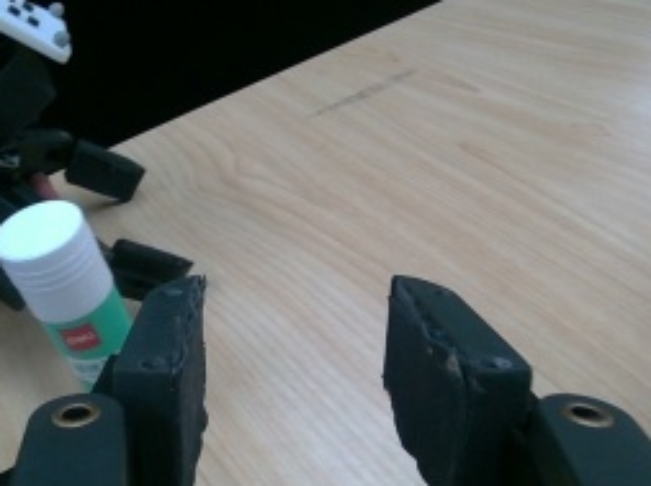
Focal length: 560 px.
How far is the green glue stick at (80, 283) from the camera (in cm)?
15.8
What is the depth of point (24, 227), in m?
0.157
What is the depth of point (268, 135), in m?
0.353
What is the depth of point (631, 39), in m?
0.366
